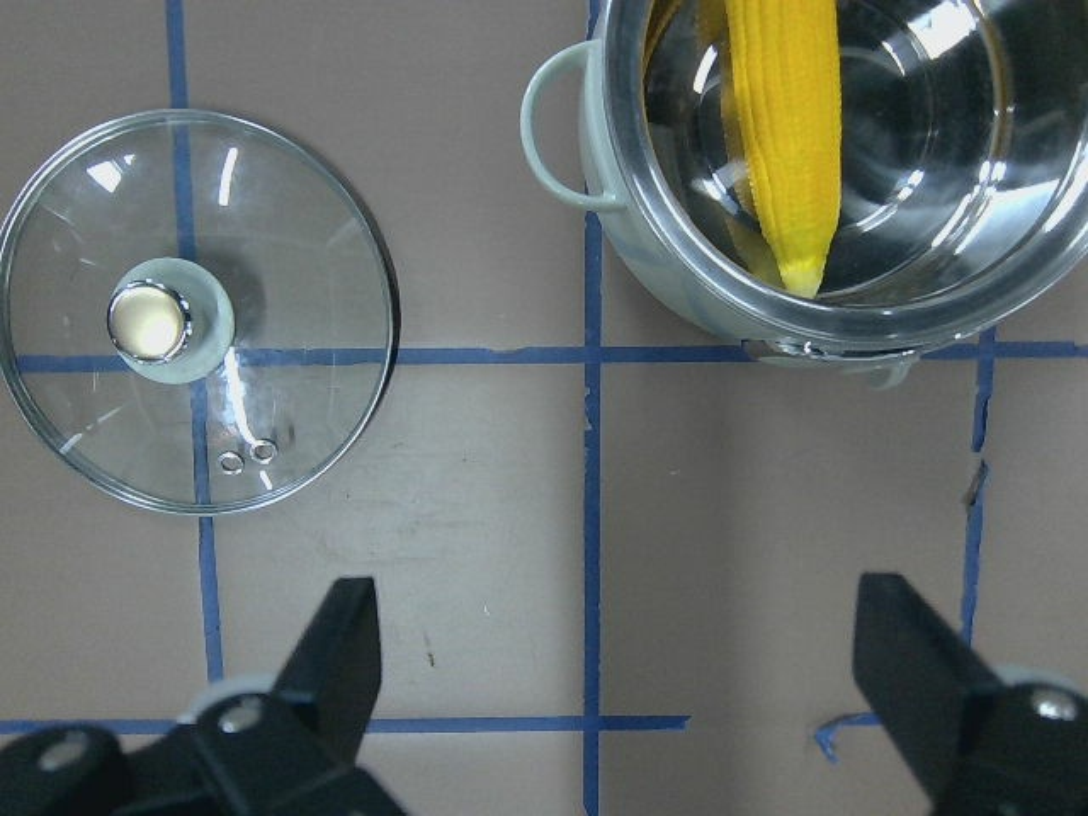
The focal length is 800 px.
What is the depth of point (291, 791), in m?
0.081
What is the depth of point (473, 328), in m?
0.481
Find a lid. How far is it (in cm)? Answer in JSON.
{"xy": [198, 330], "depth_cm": 43.2}
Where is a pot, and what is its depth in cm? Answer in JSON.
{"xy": [964, 92], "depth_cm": 40.7}
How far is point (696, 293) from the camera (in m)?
0.351
